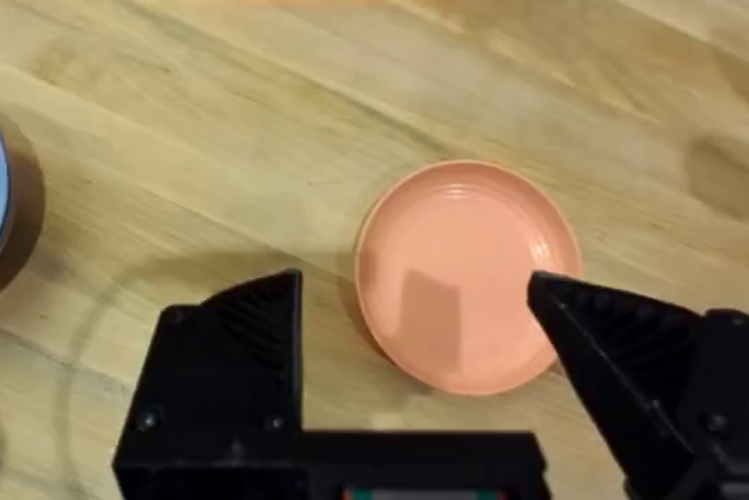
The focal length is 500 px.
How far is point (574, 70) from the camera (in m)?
0.432
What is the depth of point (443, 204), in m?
0.408
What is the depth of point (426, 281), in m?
0.399
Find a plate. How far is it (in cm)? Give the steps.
Position in the image: (465, 271)
Edges: (429, 383), (497, 167)
Apparent size = sqrt((497 - 429)^2 + (383 - 167)^2) = 226 px
Real size: about 17.7 cm
Depth = focal length * real size / apparent size = 500 * 17.7 / 226 = 39.2 cm
